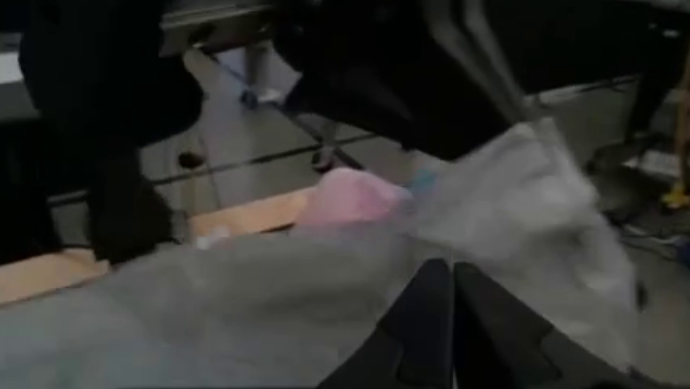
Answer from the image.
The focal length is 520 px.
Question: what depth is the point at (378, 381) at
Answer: Approximately 5.9 cm.

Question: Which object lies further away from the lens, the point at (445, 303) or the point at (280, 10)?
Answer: I think the point at (280, 10).

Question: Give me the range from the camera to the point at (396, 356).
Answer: 6.5 cm, roughly.

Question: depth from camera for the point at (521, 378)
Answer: About 5.8 cm.

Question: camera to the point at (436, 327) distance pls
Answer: Approximately 7.3 cm.

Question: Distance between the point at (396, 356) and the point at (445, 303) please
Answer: I'd say 1.9 cm.

